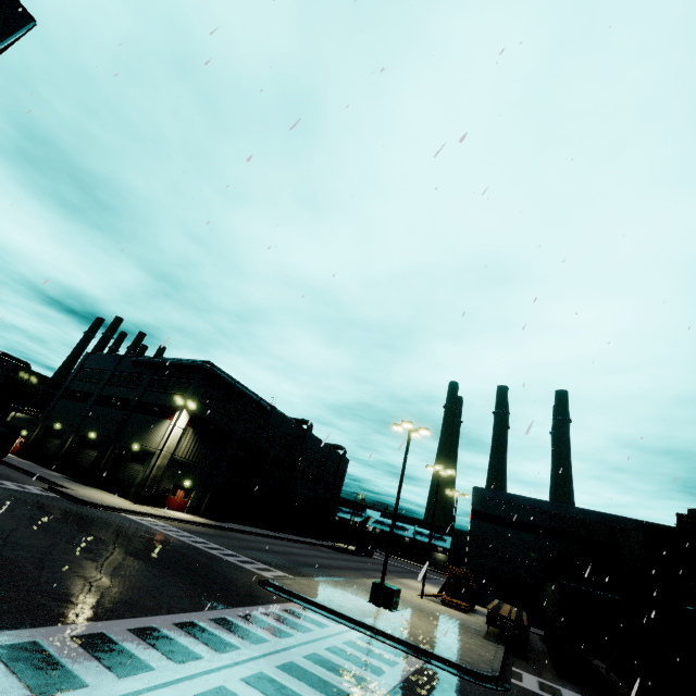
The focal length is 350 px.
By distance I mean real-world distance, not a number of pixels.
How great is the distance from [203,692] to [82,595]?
519 centimetres

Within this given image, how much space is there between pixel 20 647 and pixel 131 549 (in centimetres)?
1096

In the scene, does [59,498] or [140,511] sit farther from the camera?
[140,511]

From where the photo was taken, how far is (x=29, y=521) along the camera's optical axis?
1548 centimetres

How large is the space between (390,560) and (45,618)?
74.6 metres

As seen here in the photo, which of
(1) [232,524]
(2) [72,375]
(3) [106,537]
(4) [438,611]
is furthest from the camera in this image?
(2) [72,375]

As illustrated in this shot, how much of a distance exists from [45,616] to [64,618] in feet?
1.27

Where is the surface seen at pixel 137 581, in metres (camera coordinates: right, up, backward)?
(-7.22, -8.01, -11.95)

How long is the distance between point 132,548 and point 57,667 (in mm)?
11743

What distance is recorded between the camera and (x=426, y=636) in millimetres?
15266

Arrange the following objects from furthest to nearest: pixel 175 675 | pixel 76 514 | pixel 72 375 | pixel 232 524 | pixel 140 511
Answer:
pixel 72 375
pixel 232 524
pixel 140 511
pixel 76 514
pixel 175 675

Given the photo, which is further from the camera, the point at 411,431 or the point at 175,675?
the point at 411,431

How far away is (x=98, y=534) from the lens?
16953mm

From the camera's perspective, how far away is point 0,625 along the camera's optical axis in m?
6.89

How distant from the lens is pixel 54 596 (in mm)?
8891

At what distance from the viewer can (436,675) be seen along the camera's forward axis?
11609 mm

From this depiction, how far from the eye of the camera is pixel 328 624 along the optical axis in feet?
44.8

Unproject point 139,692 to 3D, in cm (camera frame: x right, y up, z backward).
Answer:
(-369, -610, -617)

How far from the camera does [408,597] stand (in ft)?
82.6

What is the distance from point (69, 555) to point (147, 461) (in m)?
24.1

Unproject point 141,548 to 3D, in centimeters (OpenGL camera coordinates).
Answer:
(-993, -967, -1677)

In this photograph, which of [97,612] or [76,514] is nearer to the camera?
[97,612]

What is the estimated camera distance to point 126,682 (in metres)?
6.33
